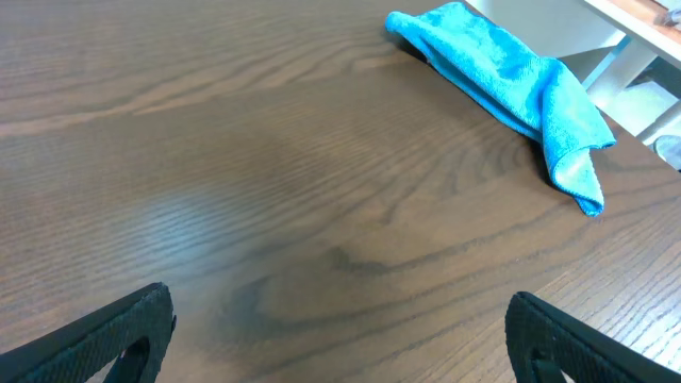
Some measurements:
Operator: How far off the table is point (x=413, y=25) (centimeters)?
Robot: 3.9 centimetres.
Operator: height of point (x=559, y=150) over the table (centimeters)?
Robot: 3.3 centimetres.
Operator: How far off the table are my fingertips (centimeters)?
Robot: 13.3 centimetres.
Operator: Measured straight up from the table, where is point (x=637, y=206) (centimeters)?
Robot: 0.0 centimetres.
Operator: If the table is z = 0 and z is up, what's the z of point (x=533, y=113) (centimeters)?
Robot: 2.7 centimetres.
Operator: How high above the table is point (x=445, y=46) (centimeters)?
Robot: 3.8 centimetres.
